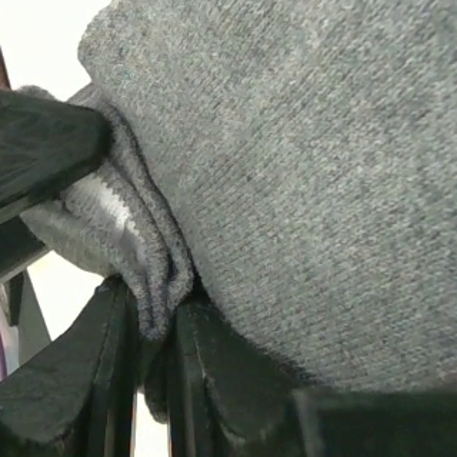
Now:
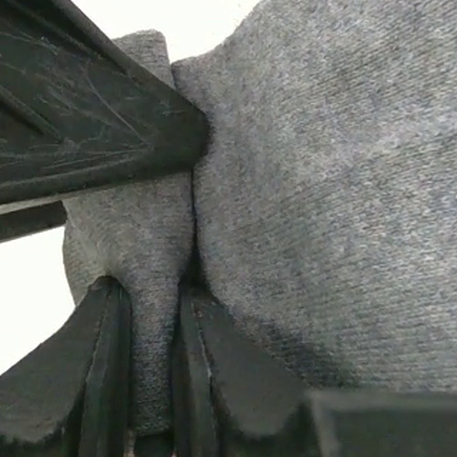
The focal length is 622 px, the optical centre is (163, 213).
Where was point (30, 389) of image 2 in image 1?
on the gripper
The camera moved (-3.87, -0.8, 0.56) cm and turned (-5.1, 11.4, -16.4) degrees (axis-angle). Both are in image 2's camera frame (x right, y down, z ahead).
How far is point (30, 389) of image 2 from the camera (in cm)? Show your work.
Same point in image 1: it moves with the camera, so can't triangulate
Estimated depth ≈ 8.0 cm
